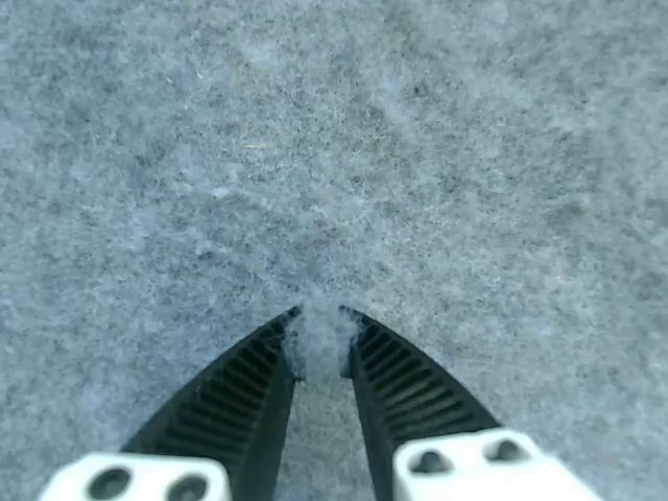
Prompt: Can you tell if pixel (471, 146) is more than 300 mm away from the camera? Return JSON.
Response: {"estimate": false}

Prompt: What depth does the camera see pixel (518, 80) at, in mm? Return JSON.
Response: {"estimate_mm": 130}

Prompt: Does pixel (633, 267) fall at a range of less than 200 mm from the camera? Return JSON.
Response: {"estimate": true}

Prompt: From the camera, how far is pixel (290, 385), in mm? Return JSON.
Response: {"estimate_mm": 121}

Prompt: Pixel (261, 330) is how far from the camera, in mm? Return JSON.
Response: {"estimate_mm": 119}

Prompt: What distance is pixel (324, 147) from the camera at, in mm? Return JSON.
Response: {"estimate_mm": 133}

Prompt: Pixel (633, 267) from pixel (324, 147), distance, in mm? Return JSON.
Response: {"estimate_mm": 89}

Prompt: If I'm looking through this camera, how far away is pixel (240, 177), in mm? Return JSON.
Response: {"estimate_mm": 134}

